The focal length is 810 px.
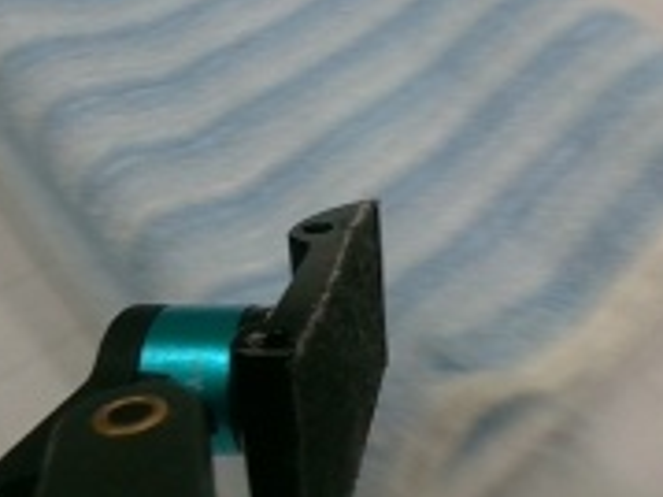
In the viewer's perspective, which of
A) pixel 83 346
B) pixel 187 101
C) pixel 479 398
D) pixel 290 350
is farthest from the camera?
pixel 187 101

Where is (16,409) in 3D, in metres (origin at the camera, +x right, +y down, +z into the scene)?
(-0.056, 0.029, 0.161)

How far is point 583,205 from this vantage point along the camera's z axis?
164 mm

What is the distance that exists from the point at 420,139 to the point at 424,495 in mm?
81

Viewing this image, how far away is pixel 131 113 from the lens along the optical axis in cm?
19.6

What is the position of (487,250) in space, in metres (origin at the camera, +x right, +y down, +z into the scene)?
(0.032, 0.000, 0.164)

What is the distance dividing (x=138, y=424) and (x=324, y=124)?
128mm

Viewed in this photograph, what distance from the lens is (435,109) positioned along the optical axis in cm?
18.8

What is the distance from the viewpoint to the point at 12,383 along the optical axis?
0.164m

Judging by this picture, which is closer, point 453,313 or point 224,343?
point 224,343

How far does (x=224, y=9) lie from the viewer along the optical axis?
21.8cm

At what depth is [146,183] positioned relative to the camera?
0.595 ft

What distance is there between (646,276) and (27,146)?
140 millimetres

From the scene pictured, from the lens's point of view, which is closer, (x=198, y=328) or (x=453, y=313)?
(x=198, y=328)

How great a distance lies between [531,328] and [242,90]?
0.302ft

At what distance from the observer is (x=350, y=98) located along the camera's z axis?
194 mm

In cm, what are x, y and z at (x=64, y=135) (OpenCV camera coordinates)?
(-5.7, -2.5, 19.2)

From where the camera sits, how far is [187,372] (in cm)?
8.0

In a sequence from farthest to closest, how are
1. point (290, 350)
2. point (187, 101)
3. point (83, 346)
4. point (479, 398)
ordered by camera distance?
point (187, 101) > point (83, 346) > point (479, 398) > point (290, 350)

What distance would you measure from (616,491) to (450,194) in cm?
7.1

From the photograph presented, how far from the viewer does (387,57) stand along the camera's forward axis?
200 mm

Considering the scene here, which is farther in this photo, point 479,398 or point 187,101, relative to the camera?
point 187,101

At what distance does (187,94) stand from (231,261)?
0.180ft
